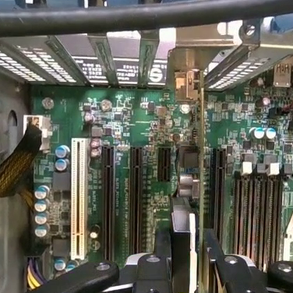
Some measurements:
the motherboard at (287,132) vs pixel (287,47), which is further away motherboard at (287,132)
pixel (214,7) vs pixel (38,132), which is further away pixel (38,132)
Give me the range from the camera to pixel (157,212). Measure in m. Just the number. 0.231
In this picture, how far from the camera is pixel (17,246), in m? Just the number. 0.218
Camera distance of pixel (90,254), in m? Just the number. 0.229
